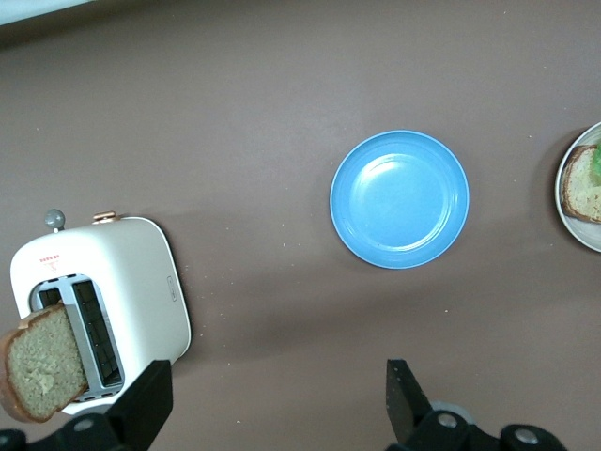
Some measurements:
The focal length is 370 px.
Depth to the spot at (377, 209), please.
Answer:
0.538 m
Need depth of the spot at (26, 181) from the camera.
Answer:
0.566 m
Tell me the distance between the spot at (16, 136) and the spot at (485, 274).
Answer:
0.752 m
